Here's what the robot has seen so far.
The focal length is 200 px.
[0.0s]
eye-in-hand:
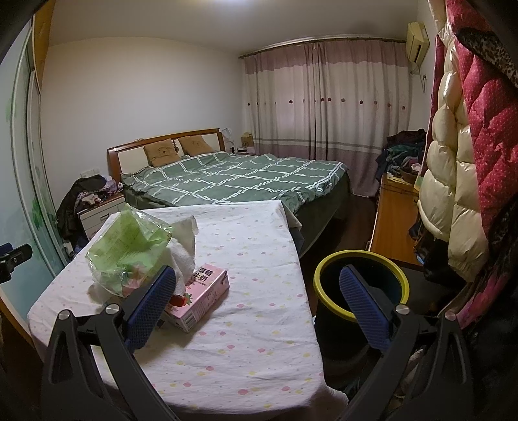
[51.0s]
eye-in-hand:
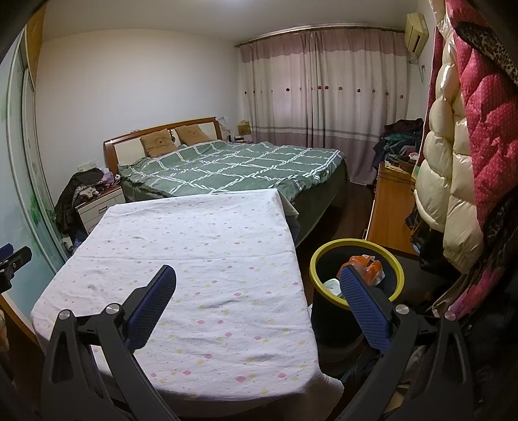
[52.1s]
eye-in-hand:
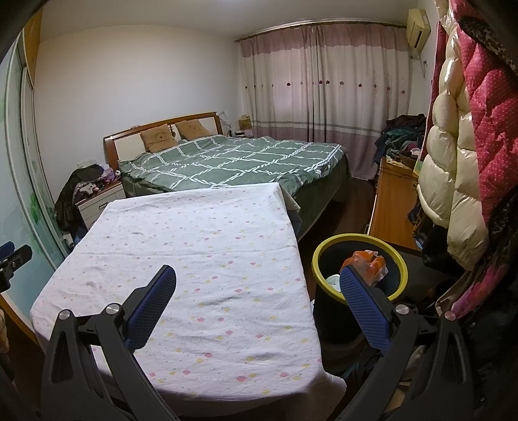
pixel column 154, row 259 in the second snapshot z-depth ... 40 centimetres
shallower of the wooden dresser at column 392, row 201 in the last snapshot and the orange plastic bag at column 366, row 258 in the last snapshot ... the orange plastic bag
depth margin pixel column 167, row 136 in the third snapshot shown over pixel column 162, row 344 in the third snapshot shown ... 211 centimetres
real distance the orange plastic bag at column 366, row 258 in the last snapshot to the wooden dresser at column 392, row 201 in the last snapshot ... 75 centimetres
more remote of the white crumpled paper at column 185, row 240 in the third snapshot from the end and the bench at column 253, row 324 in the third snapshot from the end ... the white crumpled paper
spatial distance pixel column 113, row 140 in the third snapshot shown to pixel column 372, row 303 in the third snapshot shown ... 267 centimetres
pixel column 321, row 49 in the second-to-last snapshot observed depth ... 219 centimetres
